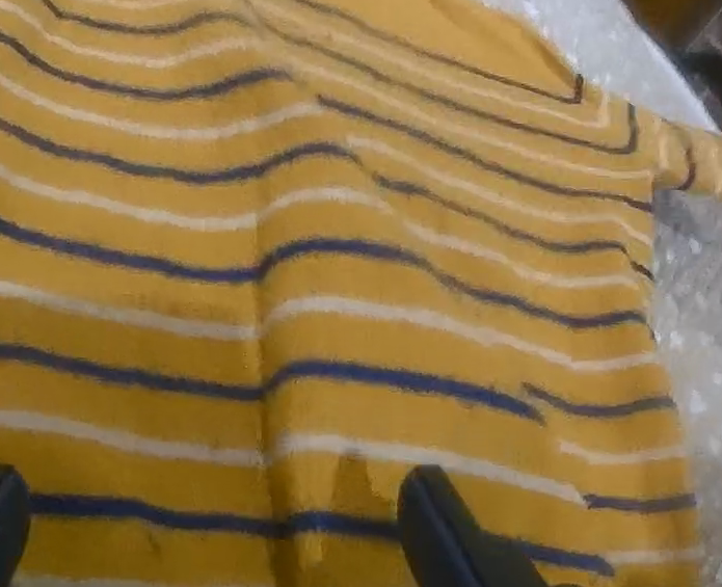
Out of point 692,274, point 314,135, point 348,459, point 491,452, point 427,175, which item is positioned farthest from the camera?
point 692,274

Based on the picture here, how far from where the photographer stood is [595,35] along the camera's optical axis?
1.961ft

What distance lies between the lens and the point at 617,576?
201 millimetres

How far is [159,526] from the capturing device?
138 mm

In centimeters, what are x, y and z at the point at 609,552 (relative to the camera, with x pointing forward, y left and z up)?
(20.2, -9.2, -8.8)

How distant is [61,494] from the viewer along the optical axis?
12.7 centimetres

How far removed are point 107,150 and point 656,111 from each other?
54.1 centimetres

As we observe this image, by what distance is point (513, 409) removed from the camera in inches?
7.58

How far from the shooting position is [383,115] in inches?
10.98

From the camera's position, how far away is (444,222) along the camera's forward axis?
0.259m

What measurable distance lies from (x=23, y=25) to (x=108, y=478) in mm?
167

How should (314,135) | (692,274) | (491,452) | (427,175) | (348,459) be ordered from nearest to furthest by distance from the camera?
(348,459)
(491,452)
(314,135)
(427,175)
(692,274)

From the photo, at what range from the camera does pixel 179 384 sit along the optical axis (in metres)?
0.164

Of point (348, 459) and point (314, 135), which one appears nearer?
point (348, 459)

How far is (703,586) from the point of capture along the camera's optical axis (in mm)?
259

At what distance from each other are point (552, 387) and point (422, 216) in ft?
0.275

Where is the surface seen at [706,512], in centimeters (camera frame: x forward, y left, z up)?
(28.5, -18.6, -10.8)

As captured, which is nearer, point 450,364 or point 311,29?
point 450,364

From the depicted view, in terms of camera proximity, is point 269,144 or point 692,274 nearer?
point 269,144

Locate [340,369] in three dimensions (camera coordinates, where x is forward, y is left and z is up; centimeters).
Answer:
(17.0, 0.5, -2.0)

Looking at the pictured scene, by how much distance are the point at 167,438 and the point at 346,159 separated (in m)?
0.112

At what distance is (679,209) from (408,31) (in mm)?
267

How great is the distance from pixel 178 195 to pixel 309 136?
50mm
